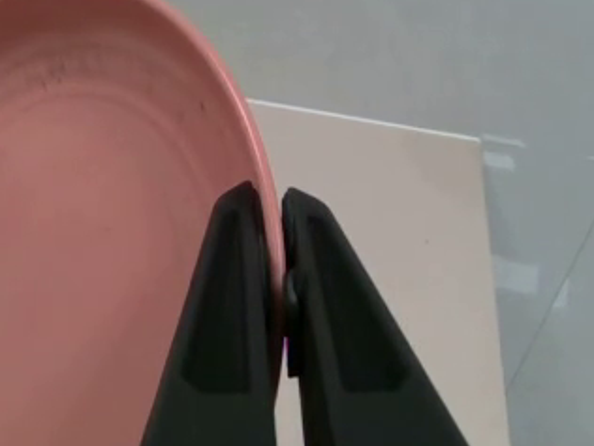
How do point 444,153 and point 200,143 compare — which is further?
point 444,153

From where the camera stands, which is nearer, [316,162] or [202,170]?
[202,170]

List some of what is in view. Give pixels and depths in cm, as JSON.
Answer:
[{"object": "tilted pink plate", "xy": [38, 262], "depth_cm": 15.3}]

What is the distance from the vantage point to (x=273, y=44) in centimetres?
74.2

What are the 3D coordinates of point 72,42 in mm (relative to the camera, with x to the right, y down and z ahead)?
(-56, -45, 148)

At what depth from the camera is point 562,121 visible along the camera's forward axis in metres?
0.720

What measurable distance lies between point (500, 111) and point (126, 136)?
65.4 cm

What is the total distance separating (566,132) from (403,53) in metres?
0.204

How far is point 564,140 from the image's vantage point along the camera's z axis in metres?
0.734

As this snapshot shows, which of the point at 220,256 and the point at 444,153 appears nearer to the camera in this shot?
the point at 220,256

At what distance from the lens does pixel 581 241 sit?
794 millimetres

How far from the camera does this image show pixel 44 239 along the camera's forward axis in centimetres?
15.4

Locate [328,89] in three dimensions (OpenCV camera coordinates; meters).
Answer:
(0.034, -0.163, 0.763)

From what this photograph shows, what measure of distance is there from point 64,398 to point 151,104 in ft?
0.242

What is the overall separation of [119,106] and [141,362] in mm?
61

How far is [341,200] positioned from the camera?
60.7 centimetres

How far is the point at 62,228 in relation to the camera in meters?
0.152

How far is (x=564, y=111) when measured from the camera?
711mm
